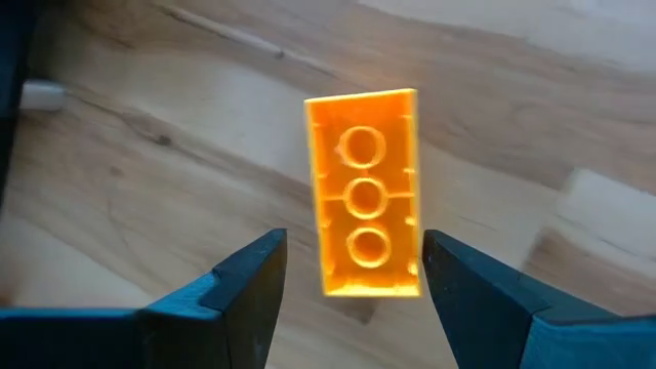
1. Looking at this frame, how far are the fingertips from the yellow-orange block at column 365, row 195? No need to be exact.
Measured at the fingertips, my distance to the yellow-orange block at column 365, row 195 is 2 centimeters.
